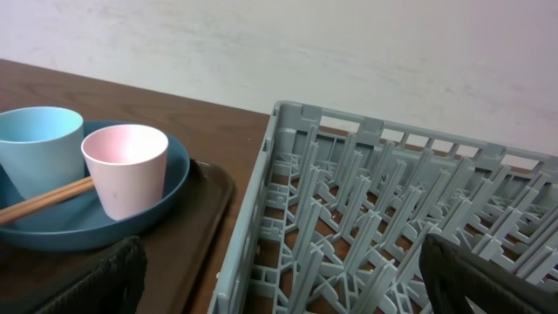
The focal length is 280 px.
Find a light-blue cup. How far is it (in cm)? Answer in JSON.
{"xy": [41, 130], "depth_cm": 29.9}
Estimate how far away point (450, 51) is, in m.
0.523
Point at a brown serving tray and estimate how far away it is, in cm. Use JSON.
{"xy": [177, 240], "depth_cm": 29.2}
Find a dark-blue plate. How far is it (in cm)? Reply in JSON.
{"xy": [47, 235], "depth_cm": 22.3}
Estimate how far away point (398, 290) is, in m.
0.271
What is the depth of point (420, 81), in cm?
55.5
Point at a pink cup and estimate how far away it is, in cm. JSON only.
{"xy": [125, 147], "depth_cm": 30.5}
